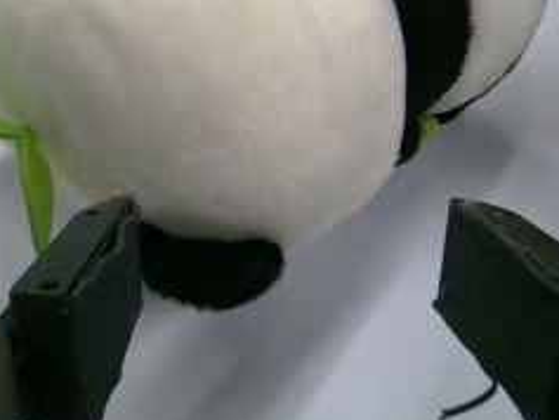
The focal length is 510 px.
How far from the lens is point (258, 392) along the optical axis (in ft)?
0.526

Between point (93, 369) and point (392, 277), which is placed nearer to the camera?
point (93, 369)

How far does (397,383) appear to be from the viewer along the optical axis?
173 mm

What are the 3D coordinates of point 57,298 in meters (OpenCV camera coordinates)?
(-0.029, 0.012, 0.065)

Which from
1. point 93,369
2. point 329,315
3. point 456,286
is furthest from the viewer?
point 329,315

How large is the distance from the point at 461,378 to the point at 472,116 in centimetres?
15.5

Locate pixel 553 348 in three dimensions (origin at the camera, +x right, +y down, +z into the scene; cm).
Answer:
(3.6, 1.8, 7.0)

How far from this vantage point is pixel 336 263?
0.656ft

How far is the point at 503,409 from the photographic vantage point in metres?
0.176

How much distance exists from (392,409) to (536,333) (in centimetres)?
10.4

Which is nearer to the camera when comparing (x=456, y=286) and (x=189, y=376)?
(x=456, y=286)

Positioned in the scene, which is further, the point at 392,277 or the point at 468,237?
the point at 392,277

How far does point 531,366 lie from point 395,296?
0.122m

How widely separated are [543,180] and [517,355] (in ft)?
0.686

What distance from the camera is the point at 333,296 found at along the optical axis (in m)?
0.190

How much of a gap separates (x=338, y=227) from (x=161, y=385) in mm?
95

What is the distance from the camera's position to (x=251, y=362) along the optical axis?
16.6 centimetres

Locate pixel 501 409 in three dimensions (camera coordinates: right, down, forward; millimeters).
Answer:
(74, 66, 175)

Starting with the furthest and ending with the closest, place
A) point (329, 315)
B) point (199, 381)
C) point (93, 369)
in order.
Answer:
point (329, 315)
point (199, 381)
point (93, 369)

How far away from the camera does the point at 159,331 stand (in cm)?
16.6

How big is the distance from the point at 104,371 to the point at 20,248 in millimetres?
116

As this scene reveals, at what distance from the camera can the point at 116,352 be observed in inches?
3.25

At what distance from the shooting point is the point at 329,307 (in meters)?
0.186
